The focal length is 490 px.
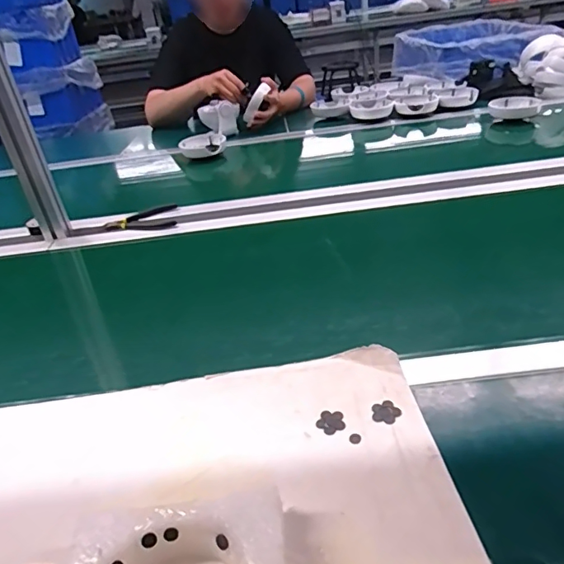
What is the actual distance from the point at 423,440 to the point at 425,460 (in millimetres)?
20

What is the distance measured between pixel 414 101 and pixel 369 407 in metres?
1.15

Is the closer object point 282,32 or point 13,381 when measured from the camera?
point 13,381

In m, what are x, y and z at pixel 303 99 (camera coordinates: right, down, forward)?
(0.068, -0.569, 1.539)

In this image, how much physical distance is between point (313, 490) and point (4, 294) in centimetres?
80.6

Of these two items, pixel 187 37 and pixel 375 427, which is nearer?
pixel 375 427

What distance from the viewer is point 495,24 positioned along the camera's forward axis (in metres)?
2.06

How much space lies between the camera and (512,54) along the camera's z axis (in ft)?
5.25

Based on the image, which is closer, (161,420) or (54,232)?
(161,420)

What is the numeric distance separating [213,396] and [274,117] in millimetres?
1143

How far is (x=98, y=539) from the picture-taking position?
33.3 cm

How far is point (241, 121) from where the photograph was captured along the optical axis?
1.39 meters

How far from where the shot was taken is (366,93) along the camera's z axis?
150.8 cm

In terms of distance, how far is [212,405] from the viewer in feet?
1.60

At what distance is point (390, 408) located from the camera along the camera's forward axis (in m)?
0.45

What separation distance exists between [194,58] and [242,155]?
0.46 m

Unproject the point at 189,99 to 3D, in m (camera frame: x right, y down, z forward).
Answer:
(-0.280, -0.552, 1.494)

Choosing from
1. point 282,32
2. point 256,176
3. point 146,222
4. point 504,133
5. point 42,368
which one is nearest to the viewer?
point 146,222

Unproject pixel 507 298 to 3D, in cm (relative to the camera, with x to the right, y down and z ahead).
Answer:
(27.5, 2.0, 59.5)

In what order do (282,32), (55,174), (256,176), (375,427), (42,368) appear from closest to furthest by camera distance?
1. (375,427)
2. (42,368)
3. (256,176)
4. (282,32)
5. (55,174)

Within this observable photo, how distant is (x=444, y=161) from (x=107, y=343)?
1.00 m

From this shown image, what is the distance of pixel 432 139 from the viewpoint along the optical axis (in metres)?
1.35

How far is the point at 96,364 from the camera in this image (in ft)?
3.36
